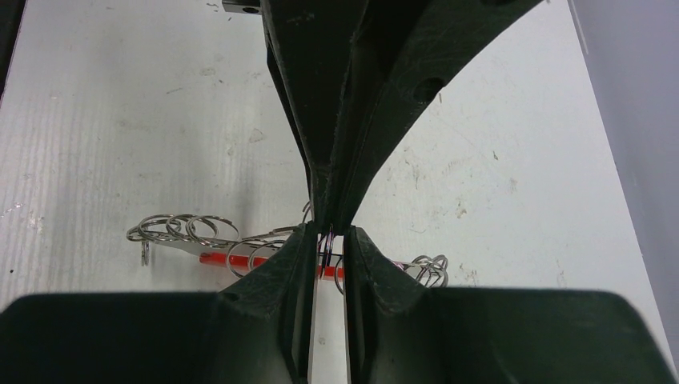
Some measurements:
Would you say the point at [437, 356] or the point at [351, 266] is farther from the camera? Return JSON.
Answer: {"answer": "point at [351, 266]"}
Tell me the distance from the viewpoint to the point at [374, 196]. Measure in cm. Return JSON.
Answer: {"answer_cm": 29.7}
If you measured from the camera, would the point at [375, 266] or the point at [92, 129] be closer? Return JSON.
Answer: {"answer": "point at [375, 266]"}
